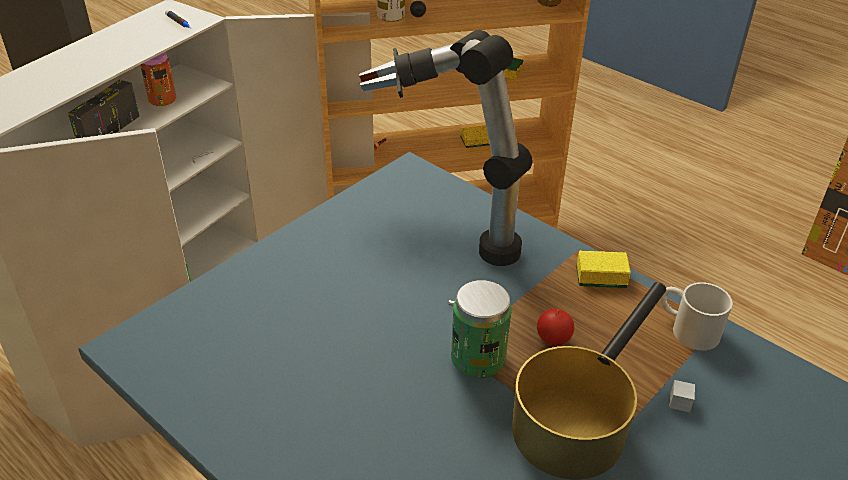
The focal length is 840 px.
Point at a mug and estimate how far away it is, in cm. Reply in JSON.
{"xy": [697, 323], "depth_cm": 134.3}
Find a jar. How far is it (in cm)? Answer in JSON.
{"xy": [480, 328], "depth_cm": 124.8}
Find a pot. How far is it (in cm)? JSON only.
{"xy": [578, 403], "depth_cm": 128.3}
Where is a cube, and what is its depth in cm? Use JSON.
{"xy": [682, 396], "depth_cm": 126.2}
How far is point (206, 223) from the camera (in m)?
2.332
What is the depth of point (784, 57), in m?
3.926
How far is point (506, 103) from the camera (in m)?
1.361
